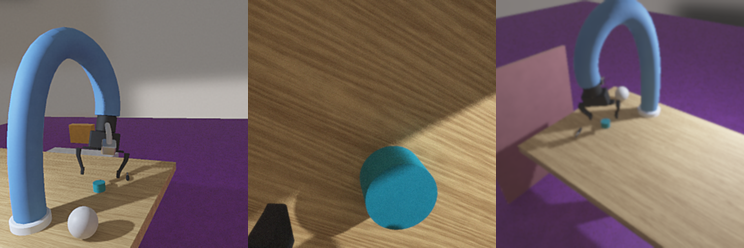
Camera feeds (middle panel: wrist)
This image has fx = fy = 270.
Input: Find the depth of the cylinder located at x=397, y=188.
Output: 12.8 cm
